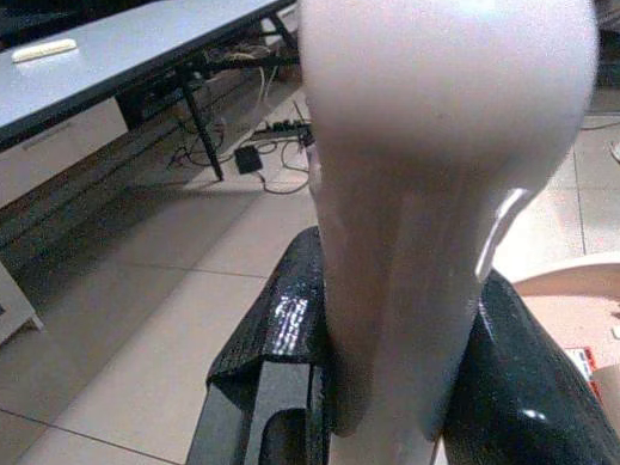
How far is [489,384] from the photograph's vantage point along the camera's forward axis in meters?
0.058

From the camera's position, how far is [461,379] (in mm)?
64

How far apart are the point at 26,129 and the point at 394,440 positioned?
26.32 inches

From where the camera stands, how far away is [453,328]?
0.193ft

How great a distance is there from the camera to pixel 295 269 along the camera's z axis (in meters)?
0.070

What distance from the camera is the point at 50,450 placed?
952mm

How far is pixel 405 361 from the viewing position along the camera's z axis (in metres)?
0.061

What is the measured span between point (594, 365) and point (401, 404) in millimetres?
496

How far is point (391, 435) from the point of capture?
73mm

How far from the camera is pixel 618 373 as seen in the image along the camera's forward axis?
43.1cm

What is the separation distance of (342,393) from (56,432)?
3.605 feet

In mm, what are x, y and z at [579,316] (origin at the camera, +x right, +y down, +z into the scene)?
(296, 92, 516)

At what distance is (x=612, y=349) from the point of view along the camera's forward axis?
1.542 feet

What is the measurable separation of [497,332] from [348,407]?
0.080ft

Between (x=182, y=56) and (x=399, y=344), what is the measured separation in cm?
84.2

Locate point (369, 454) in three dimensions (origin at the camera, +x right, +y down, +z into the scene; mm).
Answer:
(10, 36, 79)

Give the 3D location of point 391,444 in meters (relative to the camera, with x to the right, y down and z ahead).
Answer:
(0.012, 0.032, 0.074)
